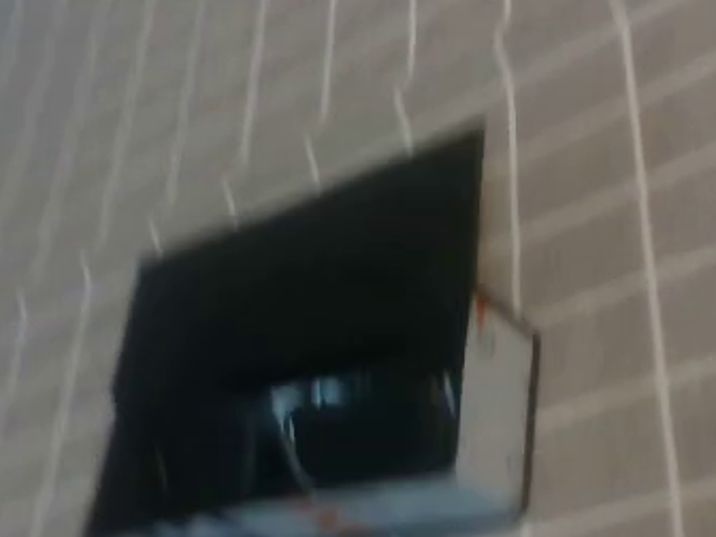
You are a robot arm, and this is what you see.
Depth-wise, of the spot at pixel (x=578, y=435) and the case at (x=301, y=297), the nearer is the spot at pixel (x=578, y=435).
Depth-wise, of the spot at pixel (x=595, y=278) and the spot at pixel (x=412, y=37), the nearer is the spot at pixel (x=595, y=278).
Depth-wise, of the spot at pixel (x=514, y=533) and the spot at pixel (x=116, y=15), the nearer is the spot at pixel (x=514, y=533).
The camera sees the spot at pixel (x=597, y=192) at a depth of 41.1 cm.
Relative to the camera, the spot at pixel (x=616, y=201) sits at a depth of 40.4 cm.
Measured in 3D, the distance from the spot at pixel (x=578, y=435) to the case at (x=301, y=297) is 11.9 cm.
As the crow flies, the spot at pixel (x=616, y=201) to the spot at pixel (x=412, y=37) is 15.2 cm.
